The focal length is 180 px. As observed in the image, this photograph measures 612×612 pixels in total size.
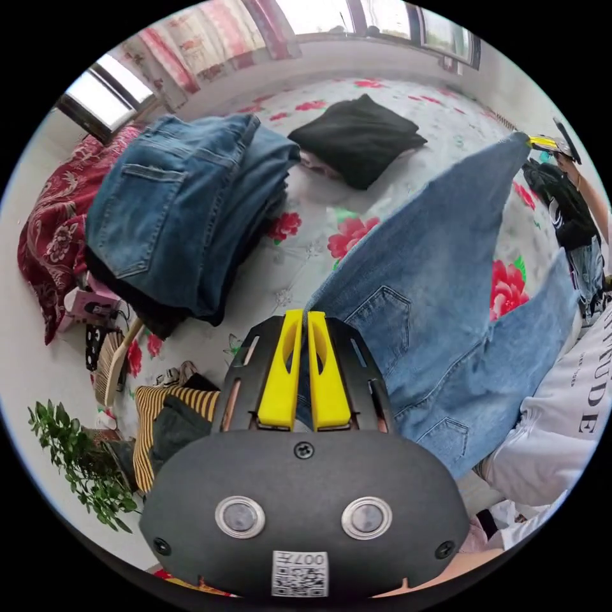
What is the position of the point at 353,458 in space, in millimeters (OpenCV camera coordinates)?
(14, 46, 44)

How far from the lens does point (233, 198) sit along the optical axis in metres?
0.207

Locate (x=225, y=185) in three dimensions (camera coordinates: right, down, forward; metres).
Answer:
(-0.106, -0.162, 0.183)

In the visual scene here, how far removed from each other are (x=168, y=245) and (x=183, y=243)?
0.020 m

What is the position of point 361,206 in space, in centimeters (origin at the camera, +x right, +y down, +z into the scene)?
(11.6, -23.1, 34.3)

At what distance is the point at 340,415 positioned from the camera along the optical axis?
62 millimetres

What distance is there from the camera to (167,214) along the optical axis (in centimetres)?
15.5

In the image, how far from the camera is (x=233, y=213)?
219 millimetres

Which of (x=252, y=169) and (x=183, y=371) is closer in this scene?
(x=252, y=169)

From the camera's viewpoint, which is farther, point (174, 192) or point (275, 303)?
point (275, 303)

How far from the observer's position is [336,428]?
6.1 centimetres

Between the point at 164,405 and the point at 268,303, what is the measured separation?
0.287 meters

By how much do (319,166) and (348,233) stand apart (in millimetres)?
213

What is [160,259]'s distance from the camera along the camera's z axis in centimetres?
17.1

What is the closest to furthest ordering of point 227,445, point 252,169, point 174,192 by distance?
point 227,445
point 174,192
point 252,169

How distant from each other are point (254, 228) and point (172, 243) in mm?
206

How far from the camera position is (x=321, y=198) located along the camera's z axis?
1.198 ft

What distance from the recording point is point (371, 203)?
0.340 meters

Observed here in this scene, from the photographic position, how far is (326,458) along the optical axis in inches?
1.75

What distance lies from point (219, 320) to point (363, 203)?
0.392 meters

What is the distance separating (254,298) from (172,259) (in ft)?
0.630

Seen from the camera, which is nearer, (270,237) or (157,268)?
(157,268)

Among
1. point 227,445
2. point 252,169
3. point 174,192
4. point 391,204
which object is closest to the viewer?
point 227,445
